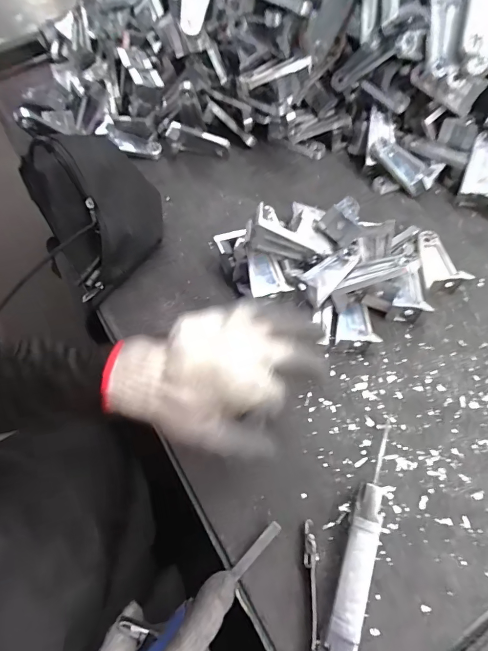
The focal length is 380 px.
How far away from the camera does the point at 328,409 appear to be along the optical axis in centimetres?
39.8

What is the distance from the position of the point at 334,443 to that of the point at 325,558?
0.338 feet

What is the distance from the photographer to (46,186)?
494mm

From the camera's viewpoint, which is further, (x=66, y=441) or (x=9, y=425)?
(x=66, y=441)

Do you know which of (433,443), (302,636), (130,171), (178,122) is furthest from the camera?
(178,122)

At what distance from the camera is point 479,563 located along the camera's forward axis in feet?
1.066

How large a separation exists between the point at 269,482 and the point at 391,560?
0.121 m

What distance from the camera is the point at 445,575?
0.322 meters

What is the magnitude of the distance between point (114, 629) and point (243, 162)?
1.965 feet

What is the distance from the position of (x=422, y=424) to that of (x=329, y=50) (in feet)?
1.624

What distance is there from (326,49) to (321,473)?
0.536 meters

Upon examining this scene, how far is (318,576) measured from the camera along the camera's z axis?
322 millimetres

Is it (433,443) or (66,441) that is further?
(66,441)

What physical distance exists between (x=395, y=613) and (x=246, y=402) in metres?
0.224

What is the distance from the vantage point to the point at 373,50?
50.0cm

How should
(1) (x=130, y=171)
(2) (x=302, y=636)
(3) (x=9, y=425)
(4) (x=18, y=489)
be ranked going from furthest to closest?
(1) (x=130, y=171)
(4) (x=18, y=489)
(3) (x=9, y=425)
(2) (x=302, y=636)

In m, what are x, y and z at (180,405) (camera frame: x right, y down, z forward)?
(-0.046, 0.058, 0.270)

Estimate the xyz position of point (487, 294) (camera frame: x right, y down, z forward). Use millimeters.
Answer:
(296, -37, 468)

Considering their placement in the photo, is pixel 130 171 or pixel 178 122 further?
pixel 178 122

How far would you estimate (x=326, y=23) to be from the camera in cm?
51.7

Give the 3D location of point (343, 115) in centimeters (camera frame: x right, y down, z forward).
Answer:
(15.2, -32.2, 58.8)

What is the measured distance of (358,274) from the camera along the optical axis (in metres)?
0.429

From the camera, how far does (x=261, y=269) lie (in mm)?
442
